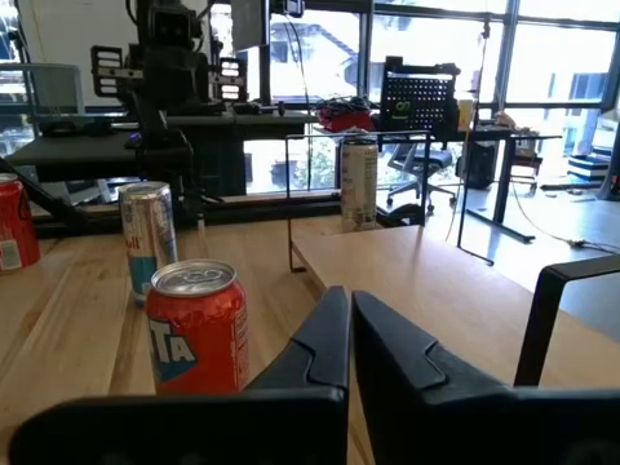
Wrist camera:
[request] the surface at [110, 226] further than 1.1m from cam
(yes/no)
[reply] no
